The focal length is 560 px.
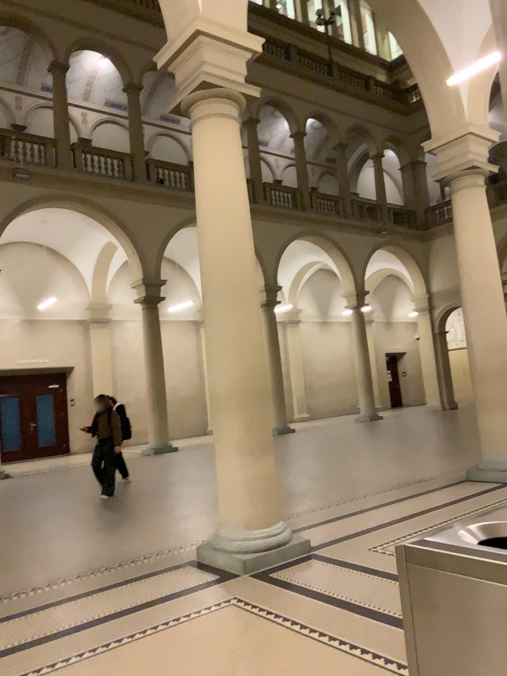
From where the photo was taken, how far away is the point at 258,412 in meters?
4.81

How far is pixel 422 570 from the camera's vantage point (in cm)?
140

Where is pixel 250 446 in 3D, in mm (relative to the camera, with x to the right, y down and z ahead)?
(-12, 979, 4766)

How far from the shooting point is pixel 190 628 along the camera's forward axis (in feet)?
11.3

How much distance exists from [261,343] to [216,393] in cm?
58

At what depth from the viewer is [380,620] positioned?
334cm

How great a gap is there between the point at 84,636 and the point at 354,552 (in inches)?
86.4

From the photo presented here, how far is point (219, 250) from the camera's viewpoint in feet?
16.2

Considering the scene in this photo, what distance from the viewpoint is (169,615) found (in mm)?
3680

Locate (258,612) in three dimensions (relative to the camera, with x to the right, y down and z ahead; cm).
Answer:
(4, 181, 361)

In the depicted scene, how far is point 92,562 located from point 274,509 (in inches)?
63.4

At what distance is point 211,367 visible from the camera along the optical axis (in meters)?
4.89

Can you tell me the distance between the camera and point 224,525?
493cm

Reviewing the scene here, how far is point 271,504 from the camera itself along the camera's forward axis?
191 inches

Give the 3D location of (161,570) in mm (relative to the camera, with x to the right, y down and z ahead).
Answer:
(-737, 1935, 4543)
